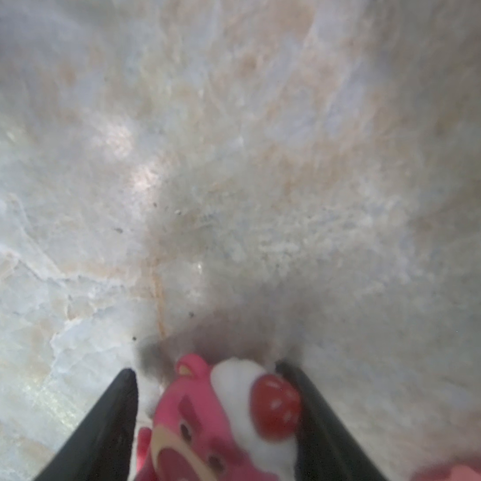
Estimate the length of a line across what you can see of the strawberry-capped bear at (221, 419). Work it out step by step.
True size ≈ 3.8 cm
Edges: (154, 417), (298, 423)
Apparent size = √((298 − 154)² + (423 − 417)²) = 144 px
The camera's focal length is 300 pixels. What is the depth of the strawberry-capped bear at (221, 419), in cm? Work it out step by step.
Distance = focal length × true size / apparent size = 300 × 3.8 / 144 = 7.9 cm
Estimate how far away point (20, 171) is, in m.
0.075
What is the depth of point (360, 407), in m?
0.097
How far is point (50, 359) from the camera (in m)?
0.105
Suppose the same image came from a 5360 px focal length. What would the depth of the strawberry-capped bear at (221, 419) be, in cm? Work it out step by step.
Distance = focal length × true size / apparent size = 5360 × 3.8 / 144 = 141.4 cm
